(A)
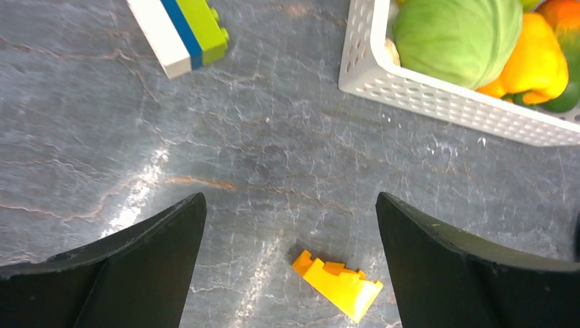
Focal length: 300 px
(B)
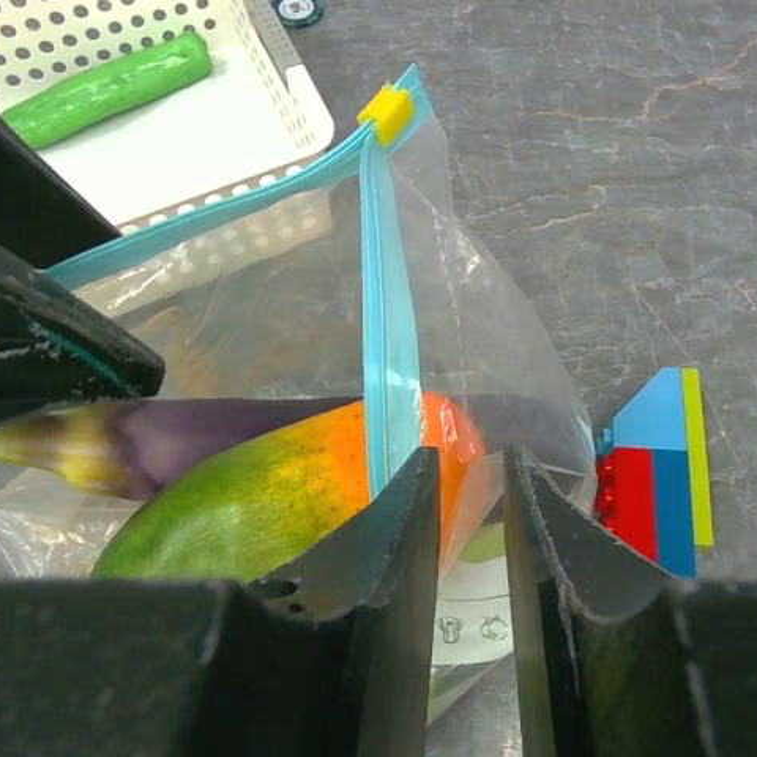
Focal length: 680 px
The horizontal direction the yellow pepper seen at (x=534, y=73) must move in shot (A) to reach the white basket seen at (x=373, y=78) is left.
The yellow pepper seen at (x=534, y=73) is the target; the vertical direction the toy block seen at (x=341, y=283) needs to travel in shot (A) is up.
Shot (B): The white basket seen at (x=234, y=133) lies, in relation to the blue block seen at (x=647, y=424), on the left side of it in the image.
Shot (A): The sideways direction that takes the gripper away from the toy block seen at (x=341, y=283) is left.
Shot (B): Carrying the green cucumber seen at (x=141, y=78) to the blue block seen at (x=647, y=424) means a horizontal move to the right in the frame.
